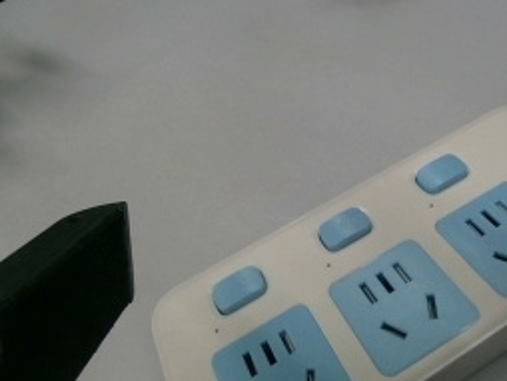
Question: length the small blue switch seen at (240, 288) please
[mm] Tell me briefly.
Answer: I make the small blue switch seen at (240, 288) about 19 millimetres.

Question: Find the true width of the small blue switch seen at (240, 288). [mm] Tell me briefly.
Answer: Roughly 11 millimetres.

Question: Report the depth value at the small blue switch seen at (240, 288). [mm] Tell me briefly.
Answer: 148 millimetres from the camera.

